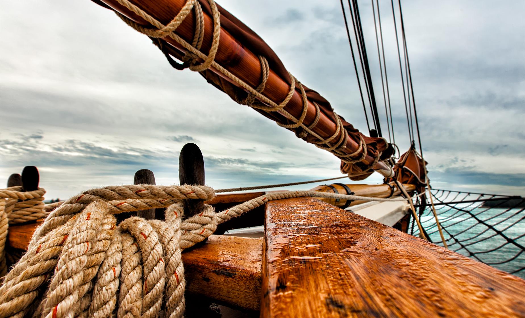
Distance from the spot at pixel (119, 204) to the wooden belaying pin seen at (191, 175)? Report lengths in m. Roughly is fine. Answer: 0.13
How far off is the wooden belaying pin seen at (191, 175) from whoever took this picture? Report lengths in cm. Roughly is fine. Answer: 53
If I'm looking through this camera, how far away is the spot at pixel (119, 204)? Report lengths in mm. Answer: 478
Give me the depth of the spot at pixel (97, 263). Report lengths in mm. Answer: 412
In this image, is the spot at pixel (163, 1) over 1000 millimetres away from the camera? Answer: Nope
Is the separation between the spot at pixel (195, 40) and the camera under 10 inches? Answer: Nope
